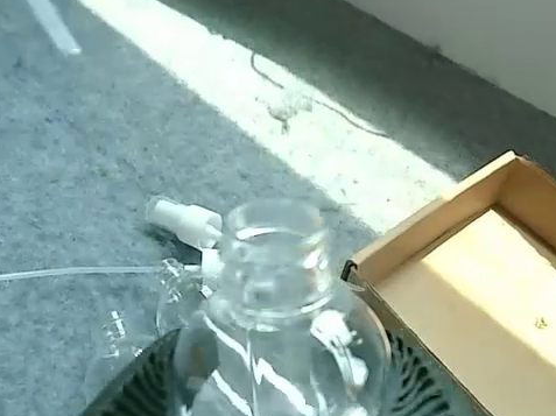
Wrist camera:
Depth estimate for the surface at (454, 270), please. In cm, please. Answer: Roughly 31.3 centimetres
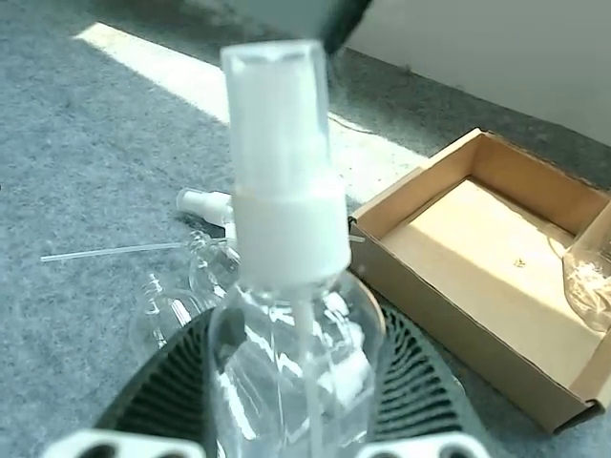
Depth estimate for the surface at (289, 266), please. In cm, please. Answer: Roughly 9.4 centimetres
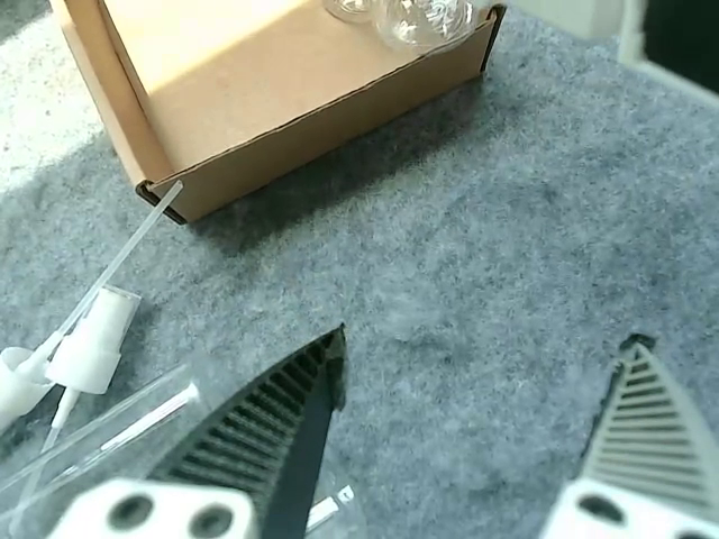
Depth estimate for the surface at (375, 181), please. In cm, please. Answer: Roughly 21.7 centimetres
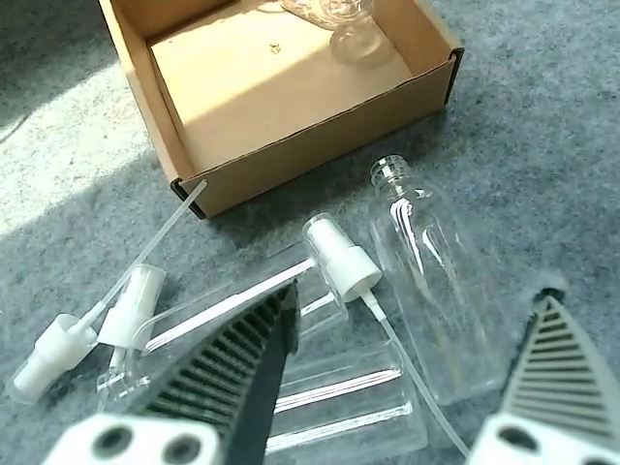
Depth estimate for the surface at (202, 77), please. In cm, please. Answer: Roughly 27.7 centimetres
